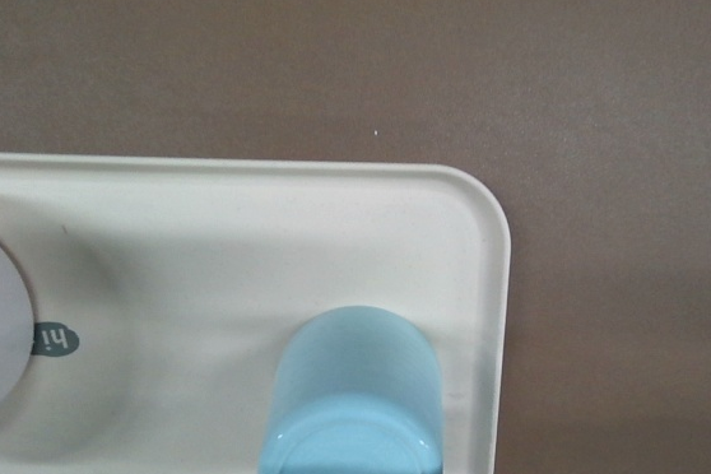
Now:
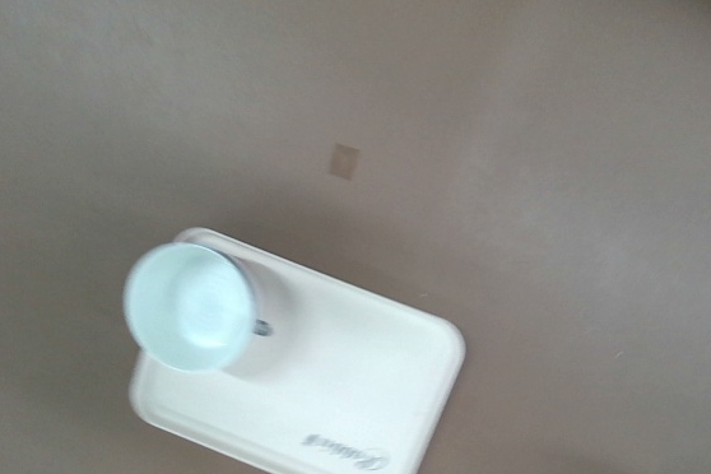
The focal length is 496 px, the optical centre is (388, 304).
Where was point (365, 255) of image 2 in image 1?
[211, 85]
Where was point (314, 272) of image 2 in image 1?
[111, 167]
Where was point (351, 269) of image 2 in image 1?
[193, 130]
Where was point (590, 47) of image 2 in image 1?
out of view
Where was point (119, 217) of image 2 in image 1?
out of view
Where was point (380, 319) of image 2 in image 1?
[301, 221]
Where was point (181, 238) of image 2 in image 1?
out of view
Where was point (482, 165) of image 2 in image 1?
out of view
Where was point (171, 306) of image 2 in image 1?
out of view
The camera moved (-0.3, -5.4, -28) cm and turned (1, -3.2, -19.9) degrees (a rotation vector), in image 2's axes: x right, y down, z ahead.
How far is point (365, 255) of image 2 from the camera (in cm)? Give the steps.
In image 1: (211, 85)
Lens distortion: small
Without the rotation = (211, 85) rotated by (-1, 3.2, 19.9) degrees = (324, 57)
Disparity in y = 57 − 255 = -198 px
Pixels from centre = 57 − 304 = -247 px
Depth = (focal length × move down − pixels from centre × move ahead) ÷ disparity = (496 × (-5.4) − (-247) × (-28)) ÷ (-198) = (-2678.4 − 6916) ÷ (-198) = -9594.4 ÷ (-198) = 48.5 cm
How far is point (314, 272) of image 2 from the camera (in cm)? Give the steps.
In image 1: (111, 167)
Lens distortion: small
Without the rotation = (111, 167) rotated by (-1, 3.2, 19.9) degrees = (206, 101)
Disparity in y = 101 − 272 = -171 px
Pixels from centre = 101 − 304 = -203 px
Depth = (focal length × move down − pixels from centre × move ahead) ÷ disparity = (496 × (-5.4) − (-203) × (-28)) ÷ (-171) = (-2678.4 − 5684) ÷ (-171) = -8362.4 ÷ (-171) = 48.9 cm
